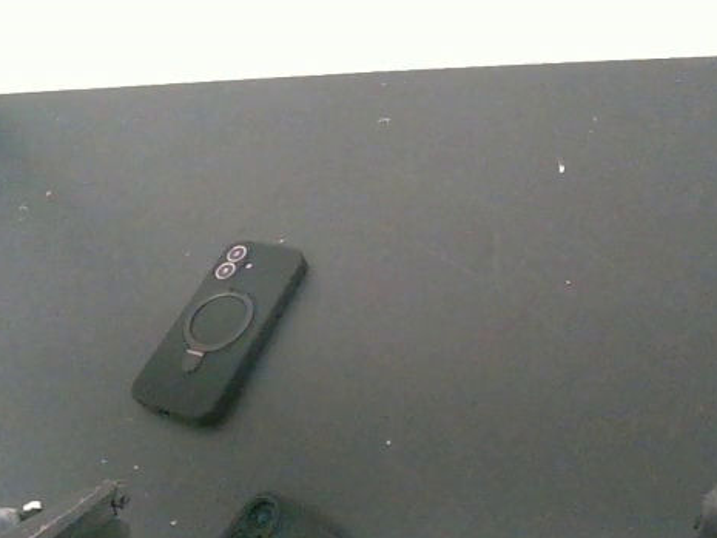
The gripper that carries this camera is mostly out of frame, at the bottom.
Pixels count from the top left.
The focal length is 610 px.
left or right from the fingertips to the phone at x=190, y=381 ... left
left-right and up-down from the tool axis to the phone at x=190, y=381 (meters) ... 0.150 left, 0.154 down
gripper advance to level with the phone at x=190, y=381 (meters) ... 0.275
